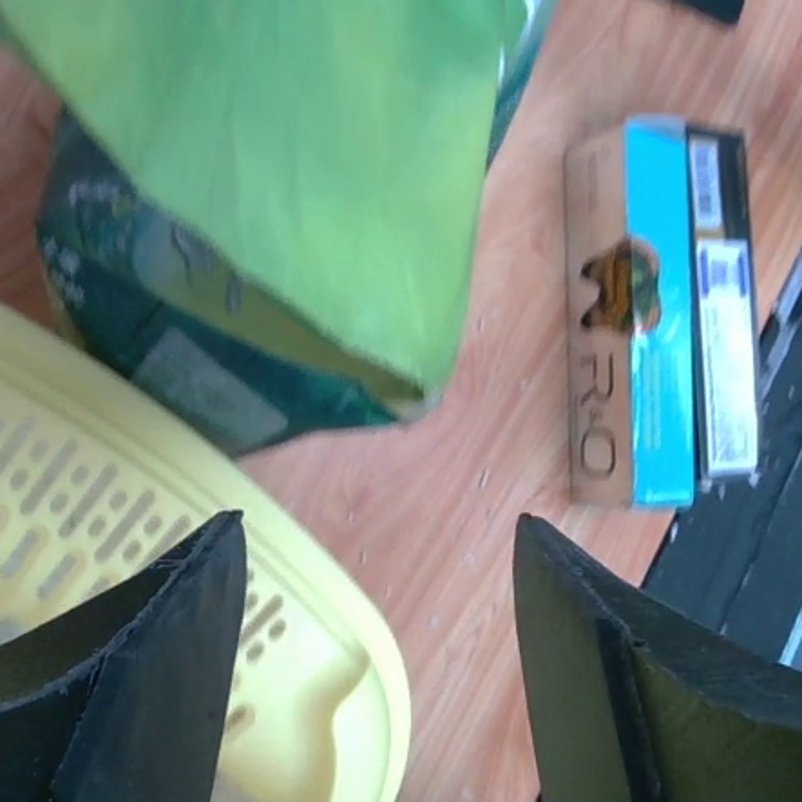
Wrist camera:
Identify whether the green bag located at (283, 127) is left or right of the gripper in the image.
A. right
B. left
B
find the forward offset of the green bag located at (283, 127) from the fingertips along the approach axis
2.2 cm.
